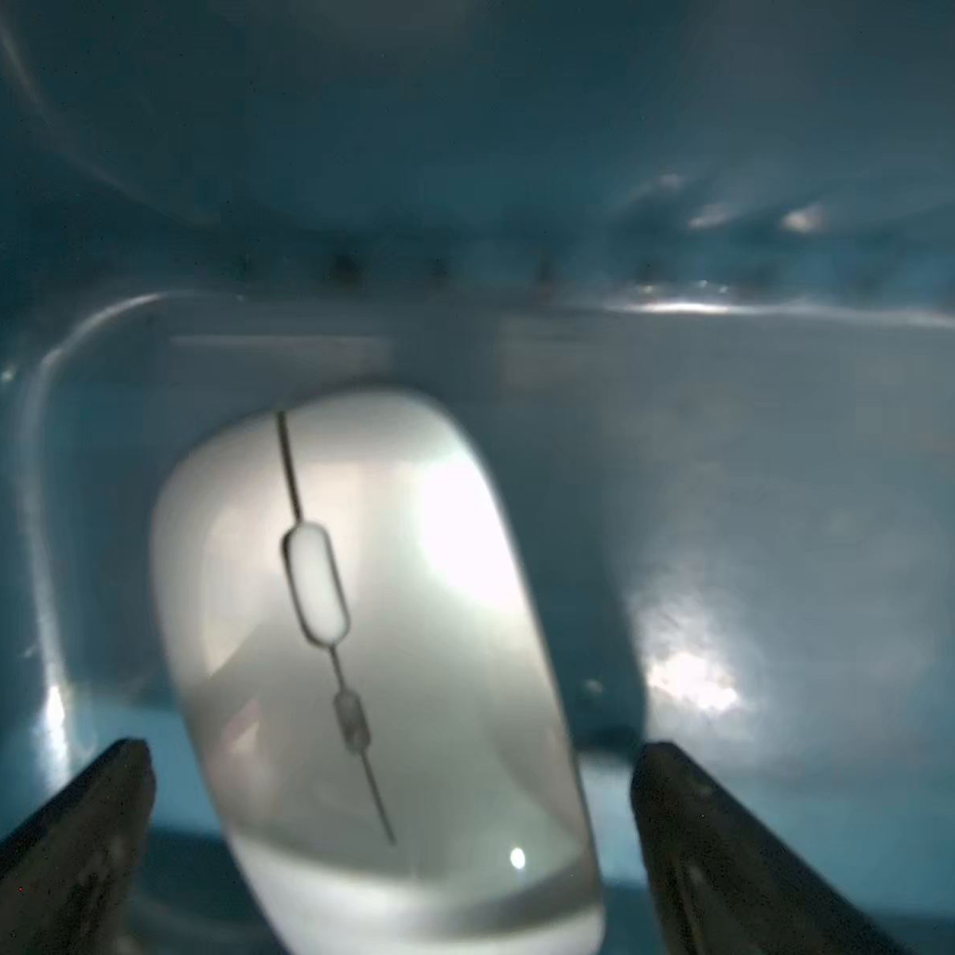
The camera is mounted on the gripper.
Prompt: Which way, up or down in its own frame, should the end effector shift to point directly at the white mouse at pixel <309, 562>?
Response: You'd move up.

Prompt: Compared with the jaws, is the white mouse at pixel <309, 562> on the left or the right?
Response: From what I can see, left.

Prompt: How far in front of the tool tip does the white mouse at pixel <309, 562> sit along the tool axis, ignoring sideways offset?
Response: 0.008 meters in the pointing direction.

